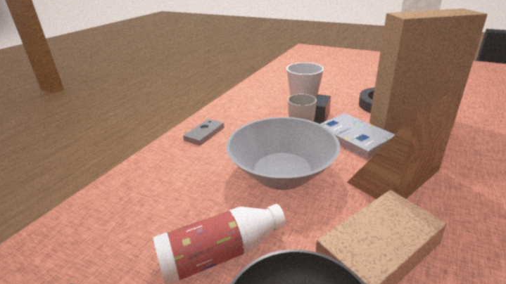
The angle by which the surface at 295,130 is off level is 54°.
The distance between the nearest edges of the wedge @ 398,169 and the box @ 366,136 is 0.012 m.
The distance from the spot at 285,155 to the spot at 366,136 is 0.158 m.
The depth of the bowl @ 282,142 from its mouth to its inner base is 0.051 m.
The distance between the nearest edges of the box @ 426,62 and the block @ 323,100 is 0.087 m.
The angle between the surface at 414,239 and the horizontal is 0°.
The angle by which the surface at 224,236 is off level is 41°.
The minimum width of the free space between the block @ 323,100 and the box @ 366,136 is 0.013 m.
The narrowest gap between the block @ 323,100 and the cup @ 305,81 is 0.016 m.
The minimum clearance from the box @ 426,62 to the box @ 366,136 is 0.005 m.
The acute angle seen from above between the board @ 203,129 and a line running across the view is 59°.
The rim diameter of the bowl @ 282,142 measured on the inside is 0.169 m.
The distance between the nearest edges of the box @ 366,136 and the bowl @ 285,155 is 0.061 m.
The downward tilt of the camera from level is 32°.
